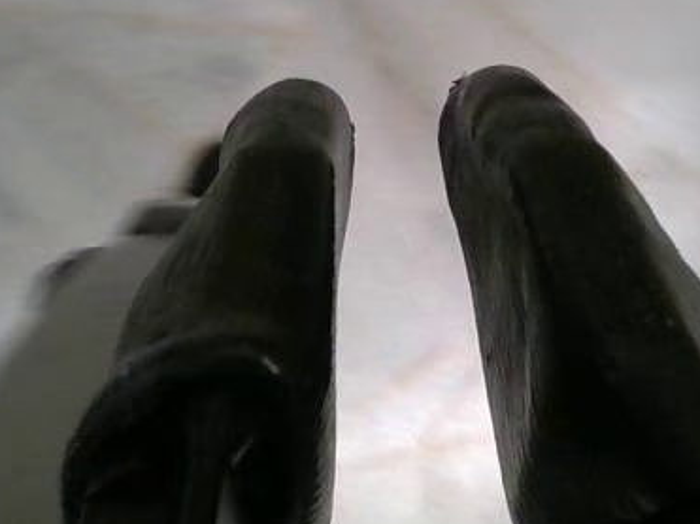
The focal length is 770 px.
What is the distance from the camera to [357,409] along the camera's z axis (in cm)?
65.6

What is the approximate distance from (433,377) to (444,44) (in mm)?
281

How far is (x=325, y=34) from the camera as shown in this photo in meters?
0.598

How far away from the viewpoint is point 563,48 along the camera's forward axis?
616 mm

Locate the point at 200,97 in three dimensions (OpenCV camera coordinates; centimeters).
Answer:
(-11.9, -13.3, 59.9)

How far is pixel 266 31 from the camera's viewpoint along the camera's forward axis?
59.4 cm

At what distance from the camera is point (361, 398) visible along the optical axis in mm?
655

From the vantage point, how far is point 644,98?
633 millimetres

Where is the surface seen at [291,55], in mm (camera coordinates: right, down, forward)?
(-47, -167, 599)

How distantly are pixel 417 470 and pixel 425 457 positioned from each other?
0.52 inches

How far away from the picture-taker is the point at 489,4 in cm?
60.3

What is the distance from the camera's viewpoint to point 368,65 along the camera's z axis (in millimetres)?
604

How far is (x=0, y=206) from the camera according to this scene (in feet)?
1.983

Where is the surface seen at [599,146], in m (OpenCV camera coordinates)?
(0.028, -0.013, 0.083)
